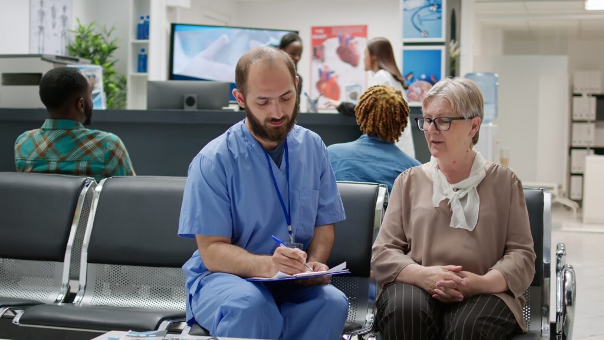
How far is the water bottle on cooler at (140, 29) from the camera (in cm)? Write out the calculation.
Edges: (140, 15), (140, 39)
Physical size ≈ 29.1 cm
Size in the image = 39 - 15 = 24 px
Focal length ≈ 650 px
Depth = focal length · physical size / size in the image = 650 · 29.1 / 24 = 788.1 cm
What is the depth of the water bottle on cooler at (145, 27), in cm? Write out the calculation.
Edges: (146, 15), (145, 39)
Physical size ≈ 29.8 cm
Size in the image = √((146 - 145)² + (39 - 15)²) = 24 px
Depth = focal length · physical size / size in the image = 650 · 29.8 / 24 = 807.1 cm
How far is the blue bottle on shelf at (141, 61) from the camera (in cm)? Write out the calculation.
Edges: (142, 47), (141, 72)
Physical size ≈ 30.3 cm
Size in the image = √((142 - 141)² + (72 - 47)²) = 25 px
Depth = focal length · physical size / size in the image = 650 · 30.3 / 25 = 787.8 cm
